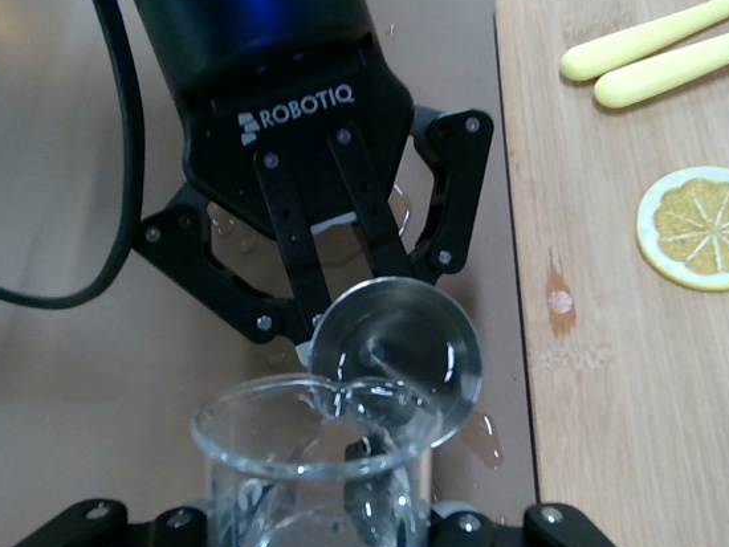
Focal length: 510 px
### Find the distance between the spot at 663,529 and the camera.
About 18.6 centimetres

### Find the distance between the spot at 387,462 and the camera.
About 10.7 centimetres

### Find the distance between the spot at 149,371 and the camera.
About 30.9 centimetres

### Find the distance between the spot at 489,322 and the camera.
About 25.6 centimetres

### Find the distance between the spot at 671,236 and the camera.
About 22.4 centimetres

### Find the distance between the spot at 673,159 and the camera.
About 24.1 centimetres

